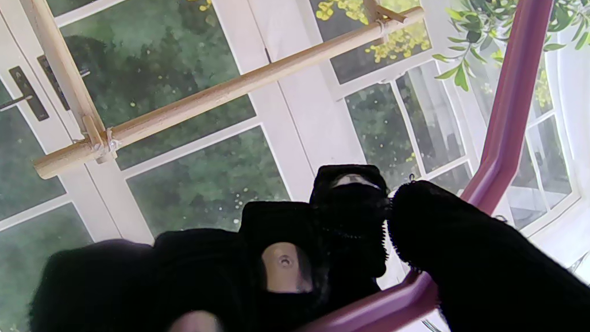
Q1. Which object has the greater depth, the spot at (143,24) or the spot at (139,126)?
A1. The spot at (143,24), I'd say.

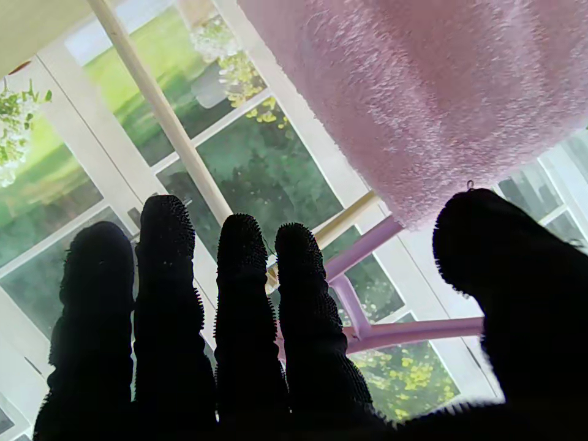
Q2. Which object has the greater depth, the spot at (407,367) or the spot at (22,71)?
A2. The spot at (407,367), I'd say.

